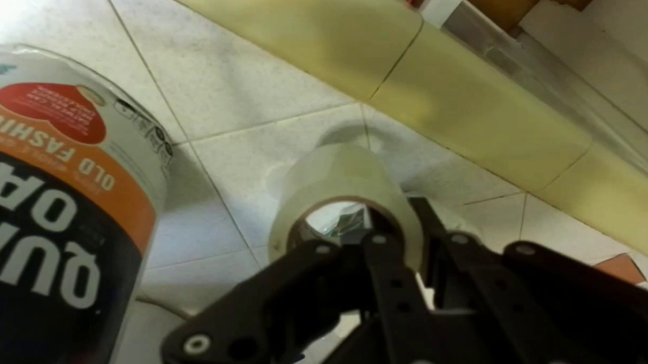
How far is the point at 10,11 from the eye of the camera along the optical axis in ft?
0.621

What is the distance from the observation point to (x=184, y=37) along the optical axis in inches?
7.93

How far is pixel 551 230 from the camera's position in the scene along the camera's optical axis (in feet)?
1.066

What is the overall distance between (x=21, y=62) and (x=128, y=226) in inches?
3.78

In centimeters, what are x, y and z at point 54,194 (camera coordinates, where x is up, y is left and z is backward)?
(-0.5, 10.5, -15.3)

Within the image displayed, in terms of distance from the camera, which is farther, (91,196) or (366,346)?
(91,196)

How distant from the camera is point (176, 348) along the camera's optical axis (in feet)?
0.263

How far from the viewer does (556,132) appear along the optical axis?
0.254 metres

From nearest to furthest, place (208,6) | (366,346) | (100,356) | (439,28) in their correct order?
(366,346) → (100,356) → (208,6) → (439,28)

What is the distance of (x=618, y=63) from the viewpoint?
823 millimetres

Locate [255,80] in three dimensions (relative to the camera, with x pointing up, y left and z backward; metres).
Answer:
(0.056, 0.038, -0.219)

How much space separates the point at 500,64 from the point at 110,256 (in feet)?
1.079

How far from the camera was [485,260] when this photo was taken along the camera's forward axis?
118 millimetres

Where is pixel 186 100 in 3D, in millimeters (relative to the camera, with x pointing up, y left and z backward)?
(47, 79, -224)

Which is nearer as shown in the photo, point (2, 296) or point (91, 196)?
point (2, 296)

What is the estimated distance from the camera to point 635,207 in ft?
0.993

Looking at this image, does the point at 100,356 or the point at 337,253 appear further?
the point at 100,356

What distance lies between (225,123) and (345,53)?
83 millimetres

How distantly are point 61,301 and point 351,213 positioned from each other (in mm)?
181

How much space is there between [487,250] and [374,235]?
0.035m

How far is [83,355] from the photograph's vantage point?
141 millimetres

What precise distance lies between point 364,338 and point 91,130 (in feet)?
0.537

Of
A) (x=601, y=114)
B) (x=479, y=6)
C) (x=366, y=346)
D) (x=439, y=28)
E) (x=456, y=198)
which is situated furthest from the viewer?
(x=479, y=6)
